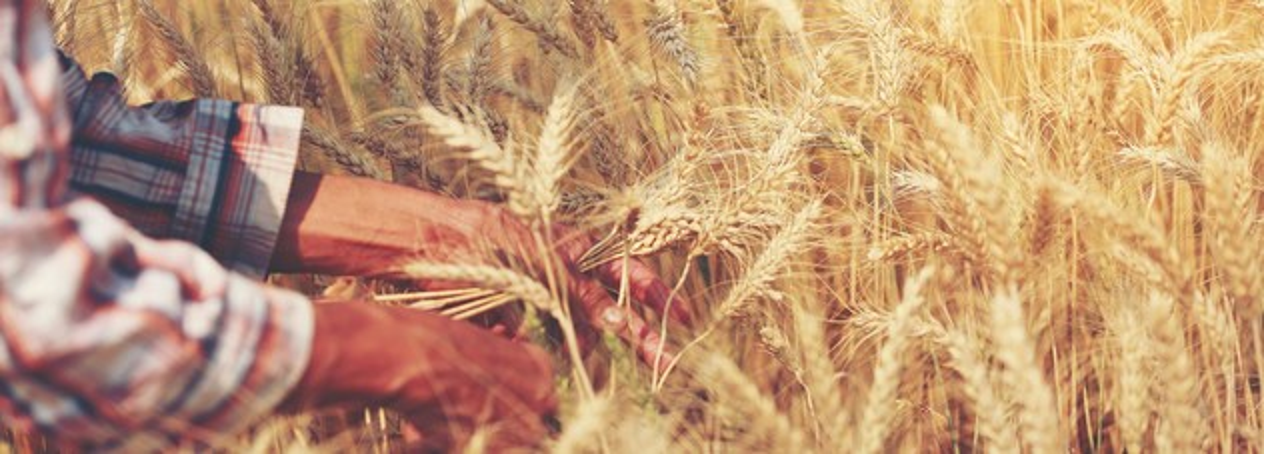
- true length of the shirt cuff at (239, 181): 0.11 metres
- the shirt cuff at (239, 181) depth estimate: 1.51 metres
